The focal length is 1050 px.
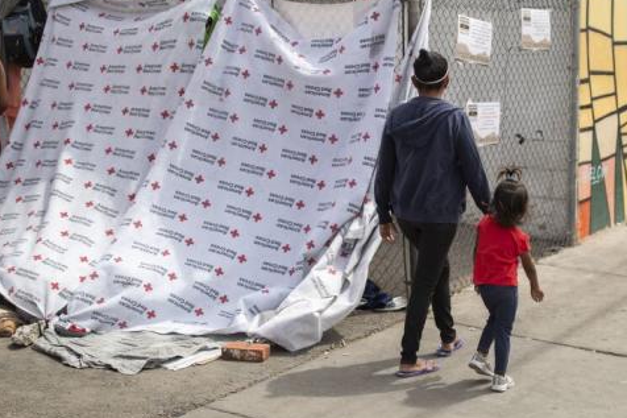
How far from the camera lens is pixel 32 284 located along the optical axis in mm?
6289

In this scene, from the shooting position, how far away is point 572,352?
219 inches

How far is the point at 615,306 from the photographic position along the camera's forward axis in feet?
21.0

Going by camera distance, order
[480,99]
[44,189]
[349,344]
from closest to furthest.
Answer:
[349,344]
[44,189]
[480,99]

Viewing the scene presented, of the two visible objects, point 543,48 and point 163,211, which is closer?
point 163,211

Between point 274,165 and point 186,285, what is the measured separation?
874 millimetres

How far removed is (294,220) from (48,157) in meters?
2.01

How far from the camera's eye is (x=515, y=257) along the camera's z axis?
495 cm

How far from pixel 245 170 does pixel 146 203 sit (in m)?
0.62

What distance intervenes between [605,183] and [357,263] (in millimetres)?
3455

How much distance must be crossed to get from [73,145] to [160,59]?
0.83m

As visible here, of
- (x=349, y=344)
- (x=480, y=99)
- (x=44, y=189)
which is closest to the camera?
(x=349, y=344)

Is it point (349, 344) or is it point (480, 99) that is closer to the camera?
point (349, 344)

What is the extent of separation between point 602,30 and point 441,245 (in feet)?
12.9

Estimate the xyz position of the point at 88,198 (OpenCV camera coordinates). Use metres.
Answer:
(-1.41, -0.07, 6.83)

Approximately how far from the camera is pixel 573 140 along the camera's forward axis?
26.1 ft

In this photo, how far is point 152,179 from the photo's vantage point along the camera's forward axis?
21.2ft

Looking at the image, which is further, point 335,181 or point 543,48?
point 543,48

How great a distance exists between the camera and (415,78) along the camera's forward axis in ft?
17.1

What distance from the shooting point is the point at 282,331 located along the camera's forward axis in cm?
565

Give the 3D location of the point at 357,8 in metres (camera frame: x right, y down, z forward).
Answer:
(0.27, -1.23, 6.37)

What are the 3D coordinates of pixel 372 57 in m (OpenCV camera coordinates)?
(0.35, -0.90, 6.17)

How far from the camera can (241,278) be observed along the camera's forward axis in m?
6.08
